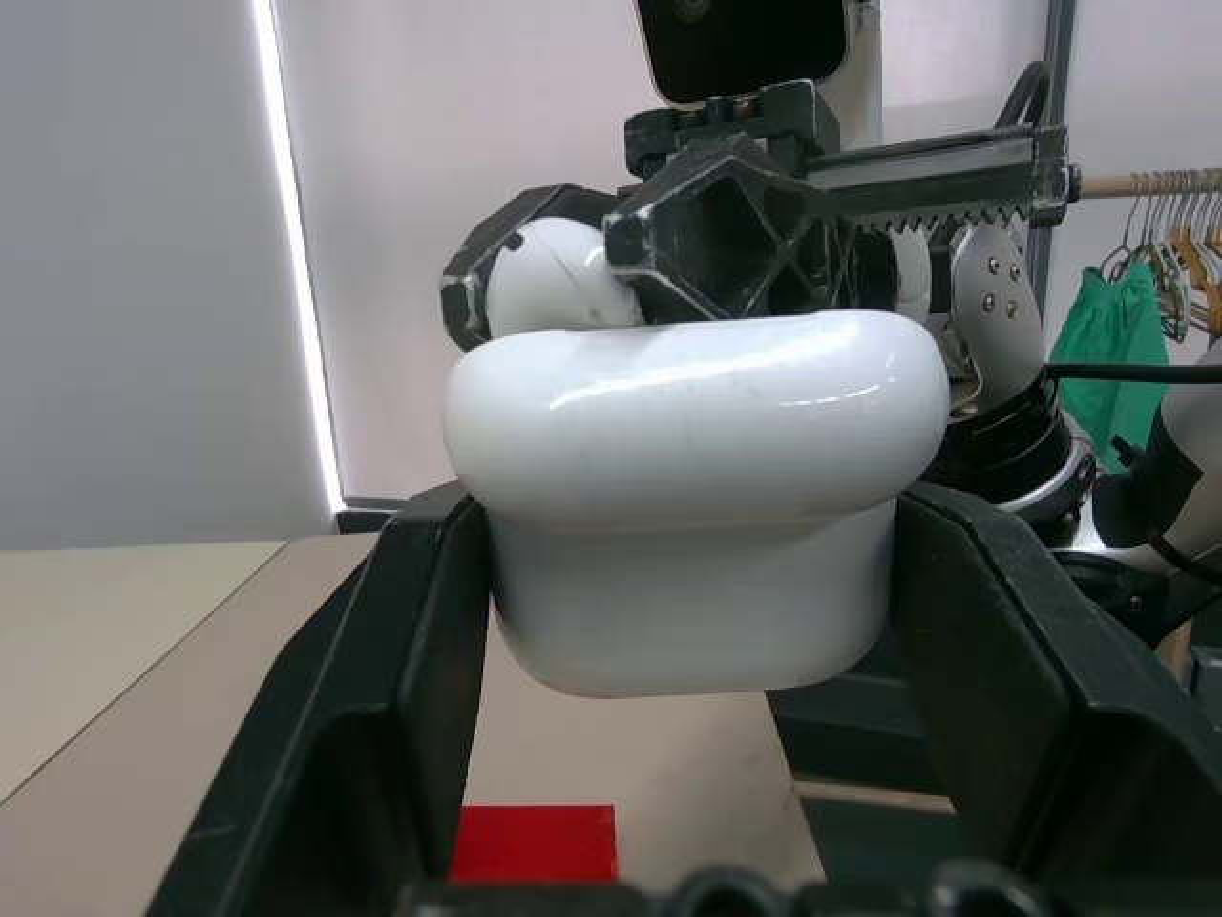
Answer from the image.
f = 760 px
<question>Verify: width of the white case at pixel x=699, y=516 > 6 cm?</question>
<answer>nope</answer>
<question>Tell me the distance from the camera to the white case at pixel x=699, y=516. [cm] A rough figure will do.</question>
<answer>8</answer>
